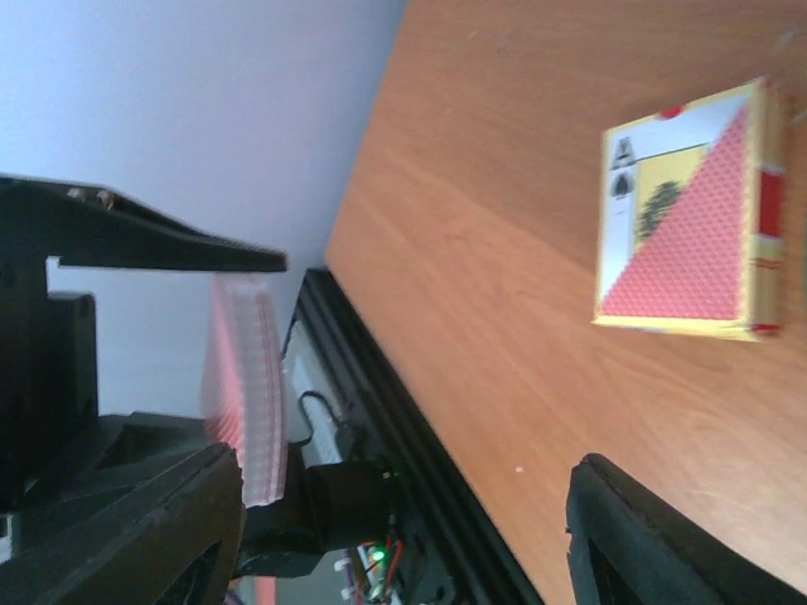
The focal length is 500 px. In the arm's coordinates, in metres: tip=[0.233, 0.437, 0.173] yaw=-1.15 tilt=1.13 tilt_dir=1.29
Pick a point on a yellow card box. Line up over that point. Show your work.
Yellow card box: at (690, 204)
Spot straight below the gripper: (786, 438)
Error right in the picture: about -0.014 m
Error up in the picture: about 0.088 m
Picture right, in the arm's axes = (cos(yaw), sin(yaw)) = (cos(-1.15), sin(-1.15)) = (0.408, -0.913)
Picture up, in the arm's axes = (-sin(yaw), cos(yaw)) = (0.913, 0.408)
Move = error right * picture right + error up * picture up = -0.014 * (0.408, -0.913) + 0.088 * (0.913, 0.408) = (0.075, 0.049) m
Goal = tip + move = (0.233, 0.437) + (0.075, 0.049) = (0.308, 0.486) m
Length of the move = sqrt(0.075^2 + 0.049^2) = 0.090 m
Lined up to begin with (within 0.02 m)? 0.090 >= 0.02, so no
